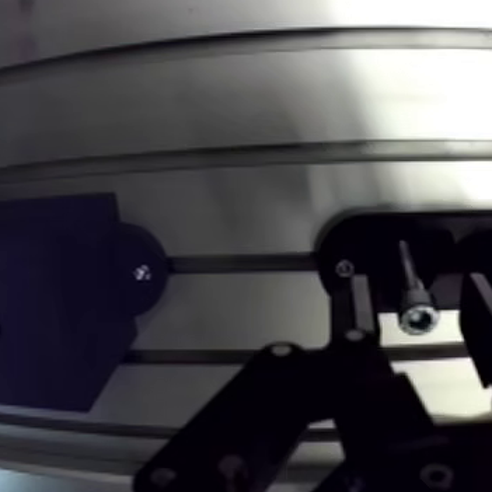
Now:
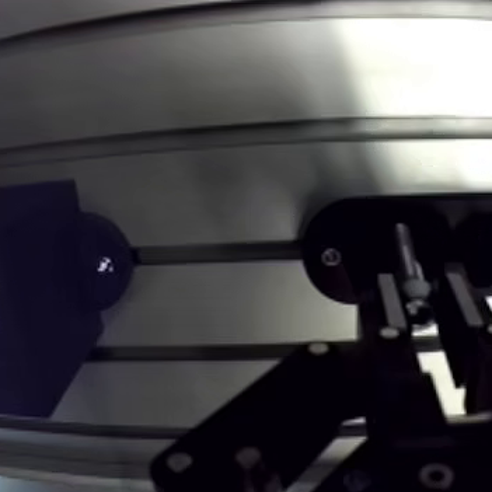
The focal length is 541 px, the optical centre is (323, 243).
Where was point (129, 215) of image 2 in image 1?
[162, 227]
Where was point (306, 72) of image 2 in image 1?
[326, 98]
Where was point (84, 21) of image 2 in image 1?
[121, 48]
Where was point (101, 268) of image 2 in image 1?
[139, 276]
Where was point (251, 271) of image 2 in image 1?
[274, 280]
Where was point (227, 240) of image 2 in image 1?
[253, 252]
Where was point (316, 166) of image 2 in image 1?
[331, 184]
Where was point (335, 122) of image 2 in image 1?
[351, 144]
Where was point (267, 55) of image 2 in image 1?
[290, 83]
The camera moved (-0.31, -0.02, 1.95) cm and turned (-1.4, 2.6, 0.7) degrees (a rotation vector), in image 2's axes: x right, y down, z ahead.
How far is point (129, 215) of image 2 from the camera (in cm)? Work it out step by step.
In image 1: (162, 227)
Lens distortion: too large to triangulate
Depth ≈ 22.1 cm
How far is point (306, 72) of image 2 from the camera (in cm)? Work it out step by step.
In image 1: (326, 98)
Lens distortion: too large to triangulate
Depth ≈ 20.3 cm
